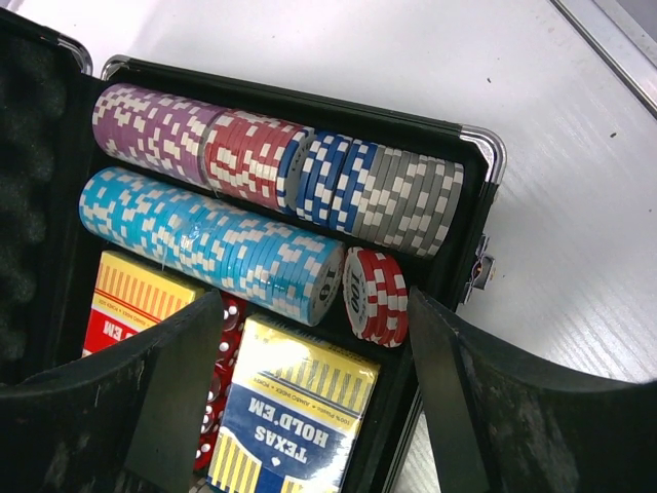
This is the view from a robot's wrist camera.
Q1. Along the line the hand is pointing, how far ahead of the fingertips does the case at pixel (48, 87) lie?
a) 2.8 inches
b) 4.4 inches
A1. b

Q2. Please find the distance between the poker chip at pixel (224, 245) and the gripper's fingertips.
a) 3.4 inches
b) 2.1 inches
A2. b

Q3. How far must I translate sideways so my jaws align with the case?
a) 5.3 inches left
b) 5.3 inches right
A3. a

